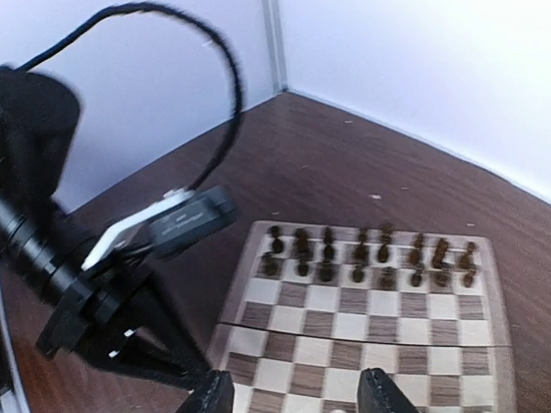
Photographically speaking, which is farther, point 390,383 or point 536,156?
point 536,156

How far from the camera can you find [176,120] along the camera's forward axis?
64.7cm

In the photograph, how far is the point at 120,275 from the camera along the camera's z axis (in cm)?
18.5

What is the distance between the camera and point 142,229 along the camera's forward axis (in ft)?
0.630

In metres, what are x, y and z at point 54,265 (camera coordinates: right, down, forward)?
(-0.133, 0.035, 0.172)

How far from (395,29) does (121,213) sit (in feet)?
1.794

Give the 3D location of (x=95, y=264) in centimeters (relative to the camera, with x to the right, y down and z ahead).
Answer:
(-10.3, 3.3, 17.4)

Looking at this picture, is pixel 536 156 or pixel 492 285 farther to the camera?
pixel 536 156

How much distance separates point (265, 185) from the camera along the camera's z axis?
50.7cm

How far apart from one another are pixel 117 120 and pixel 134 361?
19.29 inches

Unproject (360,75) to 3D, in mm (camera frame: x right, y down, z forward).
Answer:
(164, -256, 611)

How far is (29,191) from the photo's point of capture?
152 mm

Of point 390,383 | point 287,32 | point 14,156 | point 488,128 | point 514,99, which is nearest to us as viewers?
point 390,383

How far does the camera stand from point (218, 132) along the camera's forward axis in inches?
25.38

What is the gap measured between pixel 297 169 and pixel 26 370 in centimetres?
48.6

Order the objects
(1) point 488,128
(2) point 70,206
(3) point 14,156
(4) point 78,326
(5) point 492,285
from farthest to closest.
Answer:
(2) point 70,206
(1) point 488,128
(5) point 492,285
(4) point 78,326
(3) point 14,156

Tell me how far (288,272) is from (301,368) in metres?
0.108

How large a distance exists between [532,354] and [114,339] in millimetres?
380

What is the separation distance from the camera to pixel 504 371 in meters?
0.235

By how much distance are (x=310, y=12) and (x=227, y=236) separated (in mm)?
486

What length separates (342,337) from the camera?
0.960 feet

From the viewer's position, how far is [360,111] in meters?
0.662

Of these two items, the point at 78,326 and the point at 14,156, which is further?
the point at 78,326
